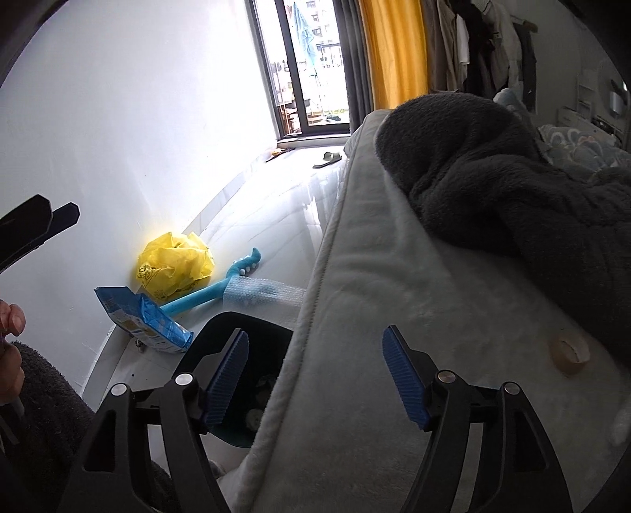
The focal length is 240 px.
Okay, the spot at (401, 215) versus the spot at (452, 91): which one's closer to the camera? the spot at (401, 215)
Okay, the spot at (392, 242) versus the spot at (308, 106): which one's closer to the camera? the spot at (392, 242)
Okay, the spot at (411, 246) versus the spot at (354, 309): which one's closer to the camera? the spot at (354, 309)
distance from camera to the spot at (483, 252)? 25.3 centimeters
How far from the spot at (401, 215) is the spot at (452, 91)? 152.3 centimeters
